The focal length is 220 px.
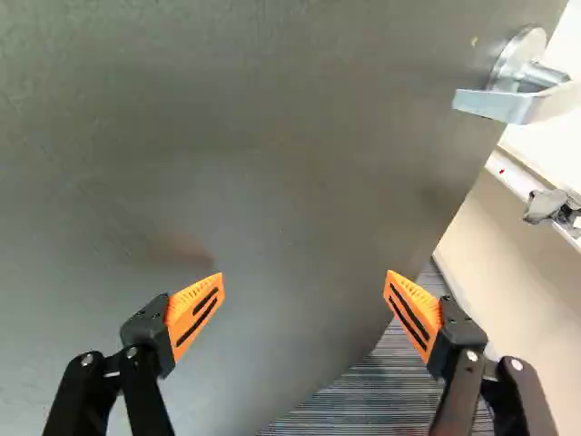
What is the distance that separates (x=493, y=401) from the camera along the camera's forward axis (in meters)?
0.102

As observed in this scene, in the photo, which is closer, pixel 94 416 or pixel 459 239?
pixel 94 416

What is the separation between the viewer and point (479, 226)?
100.6cm

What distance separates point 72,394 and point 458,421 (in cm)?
15.1

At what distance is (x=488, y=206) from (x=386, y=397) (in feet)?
3.004

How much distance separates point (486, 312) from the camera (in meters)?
0.935

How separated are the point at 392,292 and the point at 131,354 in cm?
16.8

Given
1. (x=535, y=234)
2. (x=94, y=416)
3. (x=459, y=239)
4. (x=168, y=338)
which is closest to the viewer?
(x=94, y=416)

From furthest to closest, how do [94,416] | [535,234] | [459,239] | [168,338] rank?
1. [459,239]
2. [535,234]
3. [168,338]
4. [94,416]

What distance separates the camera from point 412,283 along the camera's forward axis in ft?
0.503

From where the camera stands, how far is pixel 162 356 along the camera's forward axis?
0.371 feet

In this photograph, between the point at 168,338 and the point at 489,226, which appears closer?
the point at 168,338

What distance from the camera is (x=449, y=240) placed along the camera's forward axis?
118.6cm

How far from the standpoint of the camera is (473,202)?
1.053 metres

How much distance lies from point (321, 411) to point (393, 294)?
878 mm

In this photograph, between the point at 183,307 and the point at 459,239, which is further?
the point at 459,239

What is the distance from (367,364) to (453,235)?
0.807 meters

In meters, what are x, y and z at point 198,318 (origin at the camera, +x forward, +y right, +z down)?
(0.152, -0.069, 0.064)

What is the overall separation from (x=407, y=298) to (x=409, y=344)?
1016 millimetres

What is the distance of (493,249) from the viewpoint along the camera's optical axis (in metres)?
0.927

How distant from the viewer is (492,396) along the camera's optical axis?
0.333 ft

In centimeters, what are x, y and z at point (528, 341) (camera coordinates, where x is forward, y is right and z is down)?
(75.6, 83.8, 41.4)

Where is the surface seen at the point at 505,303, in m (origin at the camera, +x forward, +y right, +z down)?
(0.856, 0.839, 0.311)
